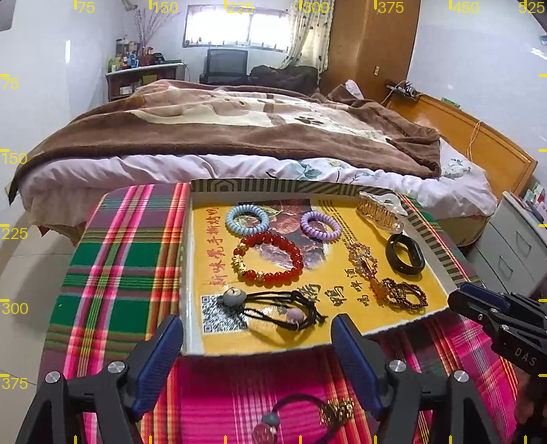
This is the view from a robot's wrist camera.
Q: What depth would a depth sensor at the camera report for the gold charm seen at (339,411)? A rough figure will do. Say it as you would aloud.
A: fourteen centimetres
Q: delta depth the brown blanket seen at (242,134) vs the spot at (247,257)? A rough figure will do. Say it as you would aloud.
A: forty-six centimetres
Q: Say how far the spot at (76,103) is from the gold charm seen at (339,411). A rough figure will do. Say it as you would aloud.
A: two hundred seventeen centimetres
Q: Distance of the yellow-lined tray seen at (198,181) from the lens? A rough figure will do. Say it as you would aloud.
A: thirty centimetres
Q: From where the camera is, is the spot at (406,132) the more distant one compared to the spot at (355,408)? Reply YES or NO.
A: YES
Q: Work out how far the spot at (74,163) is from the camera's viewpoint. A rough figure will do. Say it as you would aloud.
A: forty-two centimetres
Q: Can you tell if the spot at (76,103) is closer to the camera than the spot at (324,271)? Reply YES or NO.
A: NO
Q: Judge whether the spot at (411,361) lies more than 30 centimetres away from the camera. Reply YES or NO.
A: NO
